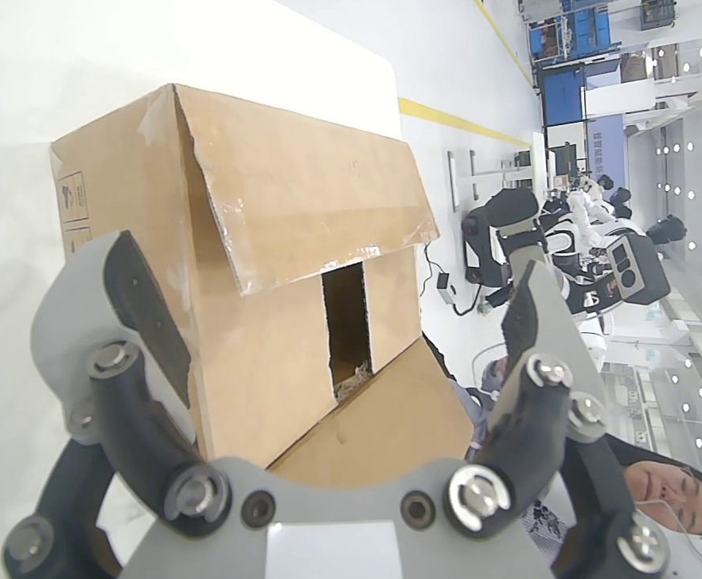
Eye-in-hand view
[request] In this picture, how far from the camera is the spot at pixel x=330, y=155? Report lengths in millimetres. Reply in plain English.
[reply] The distance from the camera to the spot at pixel x=330, y=155 is 290 millimetres.
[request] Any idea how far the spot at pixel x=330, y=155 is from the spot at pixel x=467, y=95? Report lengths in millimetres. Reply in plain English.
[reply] The direct distance between the spot at pixel x=330, y=155 and the spot at pixel x=467, y=95 works out to 3946 millimetres.
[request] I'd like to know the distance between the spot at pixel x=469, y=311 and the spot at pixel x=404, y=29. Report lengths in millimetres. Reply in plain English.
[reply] The distance of the spot at pixel x=469, y=311 from the spot at pixel x=404, y=29 is about 2438 millimetres.
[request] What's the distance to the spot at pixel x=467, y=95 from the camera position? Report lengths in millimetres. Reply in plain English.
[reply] The spot at pixel x=467, y=95 lies at roughly 3589 millimetres from the camera.
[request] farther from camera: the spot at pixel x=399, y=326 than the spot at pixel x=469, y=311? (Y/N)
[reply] N.
